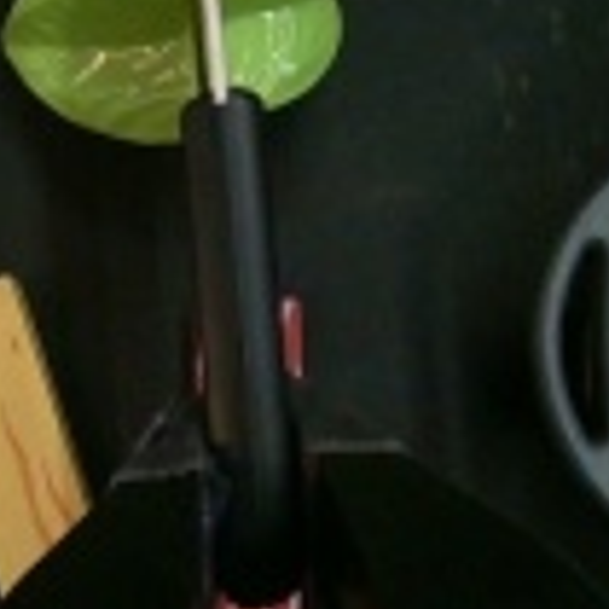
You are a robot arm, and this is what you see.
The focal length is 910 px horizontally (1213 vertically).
Which is closest to the camera between the spot at (594, 472) and the spot at (89, 420)?
=> spot at (594, 472)
Distance of the spot at (101, 571) from camera < 6cm?
=> no
how much further is the spot at (101, 211) than the spot at (548, 571) from the cam
(in centimetres) Just the number.
=> 14.6
